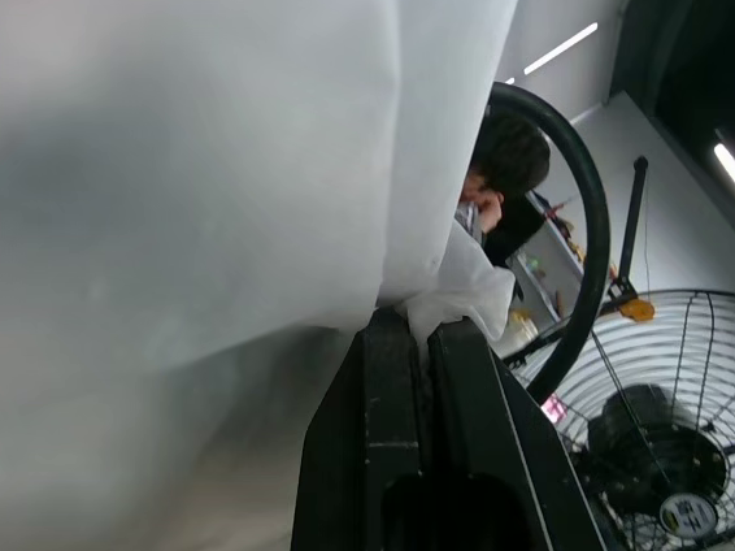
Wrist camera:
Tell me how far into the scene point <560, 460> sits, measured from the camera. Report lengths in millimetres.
Around 63 millimetres.
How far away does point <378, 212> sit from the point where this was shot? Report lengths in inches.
Around 3.0 inches.
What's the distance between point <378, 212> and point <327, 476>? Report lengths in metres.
Around 0.037 metres.
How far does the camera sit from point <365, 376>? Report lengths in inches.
Around 2.8 inches.
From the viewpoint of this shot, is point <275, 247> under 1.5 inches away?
No.
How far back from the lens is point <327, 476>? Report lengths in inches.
Around 2.4 inches.
